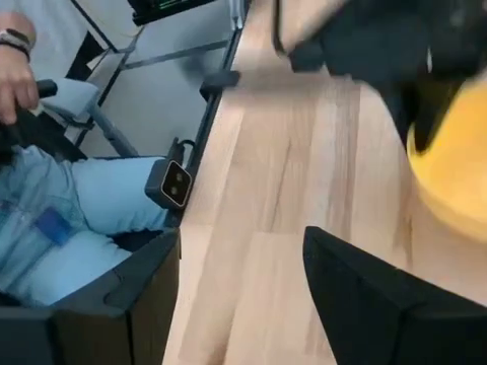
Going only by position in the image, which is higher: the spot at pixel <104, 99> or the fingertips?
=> the spot at pixel <104, 99>
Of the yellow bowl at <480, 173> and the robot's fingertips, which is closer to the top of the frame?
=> the yellow bowl at <480, 173>
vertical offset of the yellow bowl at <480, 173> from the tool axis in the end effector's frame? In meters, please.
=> 0.027 meters down
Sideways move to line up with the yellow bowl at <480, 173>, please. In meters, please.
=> 0.206 meters to the right
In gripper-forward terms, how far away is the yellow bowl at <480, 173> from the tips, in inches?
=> 5.8 inches
